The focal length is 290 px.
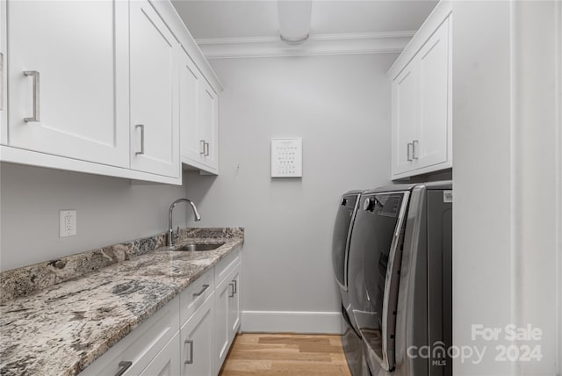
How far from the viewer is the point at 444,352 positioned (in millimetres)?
1064

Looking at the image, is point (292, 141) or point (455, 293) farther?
point (292, 141)

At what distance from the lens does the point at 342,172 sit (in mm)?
2605

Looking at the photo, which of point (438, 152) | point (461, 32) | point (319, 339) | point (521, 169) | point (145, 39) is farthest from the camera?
point (319, 339)

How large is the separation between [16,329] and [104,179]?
89 cm

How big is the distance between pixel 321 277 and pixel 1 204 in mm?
2221

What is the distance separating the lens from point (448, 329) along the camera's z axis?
1.06 metres

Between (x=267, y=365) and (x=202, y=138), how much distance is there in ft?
5.66

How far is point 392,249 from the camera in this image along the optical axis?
3.60 ft

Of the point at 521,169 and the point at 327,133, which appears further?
the point at 327,133

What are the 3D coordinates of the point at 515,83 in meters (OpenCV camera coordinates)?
(0.41, -0.18, 0.50)

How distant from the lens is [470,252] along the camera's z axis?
2.06ft

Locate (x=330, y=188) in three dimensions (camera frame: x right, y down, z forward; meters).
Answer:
(0.45, 0.00, 2.61)

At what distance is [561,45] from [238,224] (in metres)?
2.39

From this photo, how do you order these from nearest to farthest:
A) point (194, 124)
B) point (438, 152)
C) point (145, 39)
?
1. point (145, 39)
2. point (438, 152)
3. point (194, 124)

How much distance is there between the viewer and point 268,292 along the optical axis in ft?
8.64

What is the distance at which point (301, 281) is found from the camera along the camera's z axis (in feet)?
8.59

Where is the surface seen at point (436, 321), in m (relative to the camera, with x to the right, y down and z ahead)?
(0.57, 0.49, 1.05)

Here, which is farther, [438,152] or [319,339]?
[319,339]

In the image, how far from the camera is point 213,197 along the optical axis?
2.65m

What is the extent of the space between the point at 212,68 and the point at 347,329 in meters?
2.35

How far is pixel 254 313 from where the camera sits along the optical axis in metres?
2.62

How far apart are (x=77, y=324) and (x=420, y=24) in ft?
9.50
